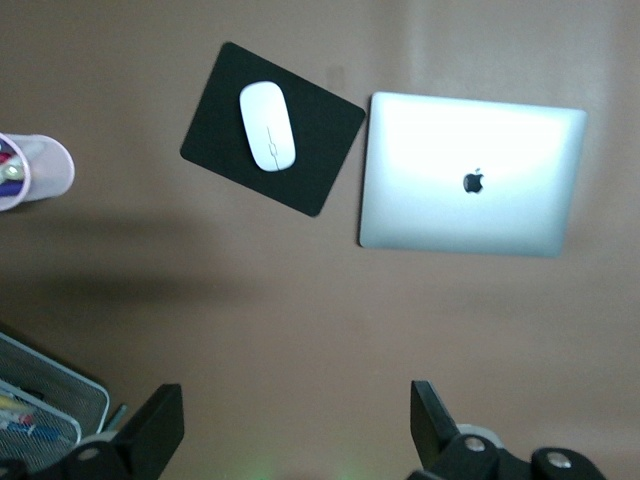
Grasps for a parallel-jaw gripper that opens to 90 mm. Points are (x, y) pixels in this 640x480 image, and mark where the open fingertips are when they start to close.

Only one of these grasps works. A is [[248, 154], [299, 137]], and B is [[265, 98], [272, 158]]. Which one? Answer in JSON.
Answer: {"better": "A", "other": "too_narrow"}

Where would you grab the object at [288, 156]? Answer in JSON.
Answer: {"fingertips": [[240, 134], [297, 122]]}

